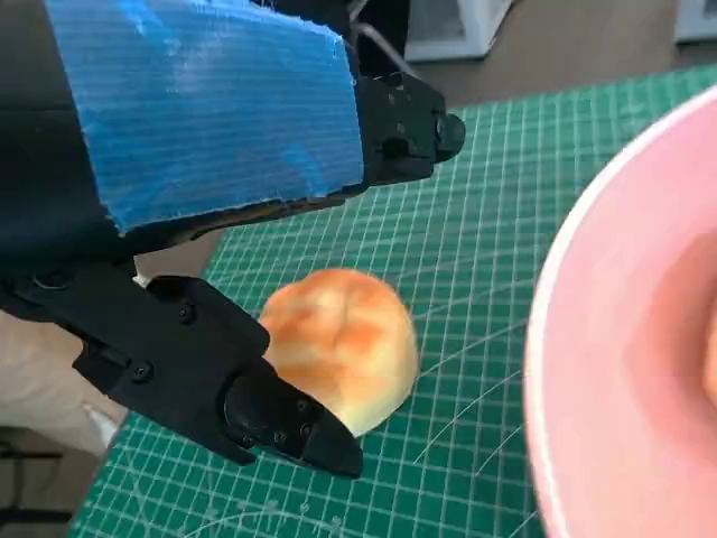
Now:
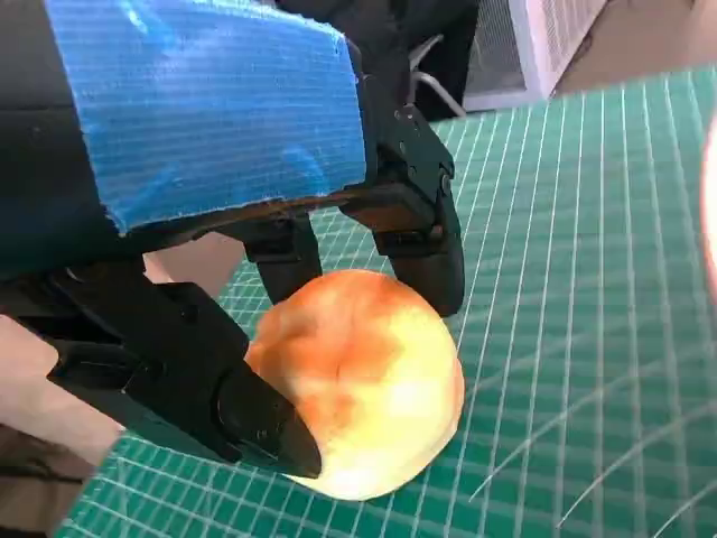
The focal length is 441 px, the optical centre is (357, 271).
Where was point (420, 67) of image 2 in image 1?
[360, 18]
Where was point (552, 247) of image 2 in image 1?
[478, 255]
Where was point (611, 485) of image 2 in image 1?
[510, 449]
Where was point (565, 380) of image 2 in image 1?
[483, 371]
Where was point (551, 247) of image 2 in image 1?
[477, 255]
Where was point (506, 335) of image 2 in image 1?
[440, 334]
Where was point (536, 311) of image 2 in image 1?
[463, 313]
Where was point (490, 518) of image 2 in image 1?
[428, 476]
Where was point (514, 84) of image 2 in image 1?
[454, 33]
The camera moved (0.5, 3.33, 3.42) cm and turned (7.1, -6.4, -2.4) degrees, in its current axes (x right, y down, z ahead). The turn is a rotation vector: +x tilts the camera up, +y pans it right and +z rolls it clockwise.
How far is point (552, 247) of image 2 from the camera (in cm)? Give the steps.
Same point in image 1: (478, 255)
Lens distortion: small
With the camera's turn undone = (478, 255) rotated by (-7.1, 6.4, 2.4) degrees = (533, 317)
Parallax in y = 317 − 247 = 70 px
Pixels from centre = 317 − 271 = 46 px
Depth = (focal length × move down − pixels from centre × move ahead) / parallax = (441 × 3.33 − 46 × 3.42) / 70 = (1468.53 − 157.32) / 70 = 1311.21 / 70 = 18.7 cm
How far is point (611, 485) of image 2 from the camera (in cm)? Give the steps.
Same point in image 1: (510, 449)
Lens distortion: small
With the camera's turn undone = (510, 449) rotated by (-7.1, 6.4, 2.4) degrees = (570, 535)
Parallax in y = 535 − 485 = 50 px
Pixels from centre = 535 − 271 = 264 px
Depth = (focal length × move down − pixels from centre × move ahead) / parallax = (441 × 3.33 − 264 × 3.42) / 50 = (1468.53 − 902.88) / 50 = 565.65 / 50 = 11.3 cm
